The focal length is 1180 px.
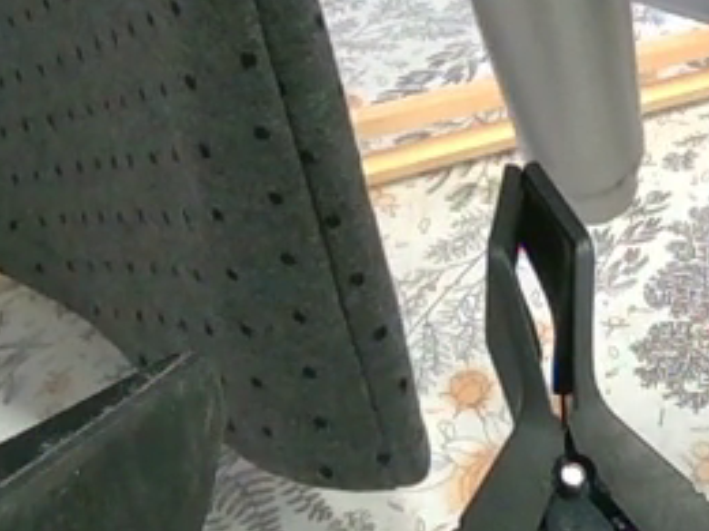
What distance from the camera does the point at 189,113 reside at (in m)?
0.326

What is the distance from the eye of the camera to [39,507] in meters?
0.105

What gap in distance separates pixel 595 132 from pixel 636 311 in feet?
0.999

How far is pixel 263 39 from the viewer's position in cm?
30.4

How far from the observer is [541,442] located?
0.169m

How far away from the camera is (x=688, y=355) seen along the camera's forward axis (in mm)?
495

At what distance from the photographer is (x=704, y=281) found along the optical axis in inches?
20.85

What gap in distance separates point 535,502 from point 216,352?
0.235 metres

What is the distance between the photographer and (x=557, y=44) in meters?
0.214

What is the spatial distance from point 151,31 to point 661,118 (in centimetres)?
38.1

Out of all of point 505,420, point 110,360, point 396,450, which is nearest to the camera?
point 396,450

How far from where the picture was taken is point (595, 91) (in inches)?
8.81

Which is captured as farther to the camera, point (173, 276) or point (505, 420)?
point (505, 420)

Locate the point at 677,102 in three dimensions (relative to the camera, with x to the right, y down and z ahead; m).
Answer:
(0.182, -0.092, 0.638)

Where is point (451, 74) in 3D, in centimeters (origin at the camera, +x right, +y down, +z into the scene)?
(5.9, -11.2, 68.8)

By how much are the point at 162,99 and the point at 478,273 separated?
0.244 meters

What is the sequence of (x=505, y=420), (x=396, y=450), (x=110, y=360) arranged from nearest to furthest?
(x=396, y=450) → (x=505, y=420) → (x=110, y=360)

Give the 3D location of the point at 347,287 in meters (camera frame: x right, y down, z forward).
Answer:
(0.000, 0.006, 0.350)

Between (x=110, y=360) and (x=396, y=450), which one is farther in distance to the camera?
(x=110, y=360)

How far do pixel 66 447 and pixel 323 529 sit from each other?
13.70 inches

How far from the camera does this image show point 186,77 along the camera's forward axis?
12.51 inches

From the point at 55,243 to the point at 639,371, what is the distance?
0.243 metres
